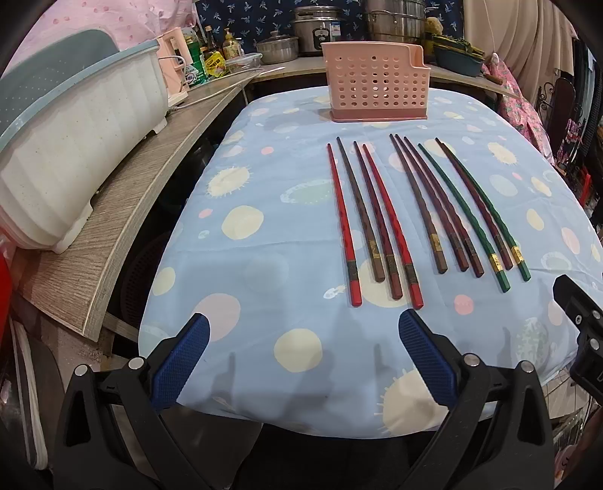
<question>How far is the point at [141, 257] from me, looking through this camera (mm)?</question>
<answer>497mm</answer>
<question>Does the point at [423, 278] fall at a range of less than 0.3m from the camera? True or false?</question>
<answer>true</answer>
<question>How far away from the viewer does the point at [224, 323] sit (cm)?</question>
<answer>17.9cm</answer>
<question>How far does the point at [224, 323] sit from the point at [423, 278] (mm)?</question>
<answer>172mm</answer>
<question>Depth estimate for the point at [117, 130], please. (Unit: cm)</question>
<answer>22.4cm</answer>
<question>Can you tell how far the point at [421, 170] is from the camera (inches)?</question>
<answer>10.0in</answer>
